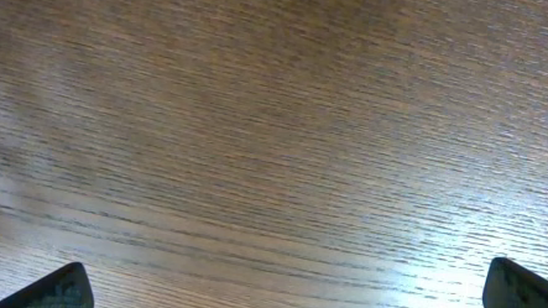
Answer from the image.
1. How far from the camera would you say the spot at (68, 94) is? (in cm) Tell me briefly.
The depth of the spot at (68, 94) is 14.9 cm.
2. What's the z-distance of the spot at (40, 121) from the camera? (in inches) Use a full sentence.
The camera is separated from the spot at (40, 121) by 6.1 in.
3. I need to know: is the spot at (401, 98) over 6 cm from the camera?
Yes.
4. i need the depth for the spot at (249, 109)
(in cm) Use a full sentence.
The distance from the camera to the spot at (249, 109) is 14.3 cm.
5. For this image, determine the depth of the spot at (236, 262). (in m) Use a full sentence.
Seen from the camera, the spot at (236, 262) lies at a depth of 0.171 m.
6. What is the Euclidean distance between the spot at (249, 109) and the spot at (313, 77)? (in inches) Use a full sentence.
In the real scene, the spot at (249, 109) and the spot at (313, 77) are separated by 1.0 in, point to point.
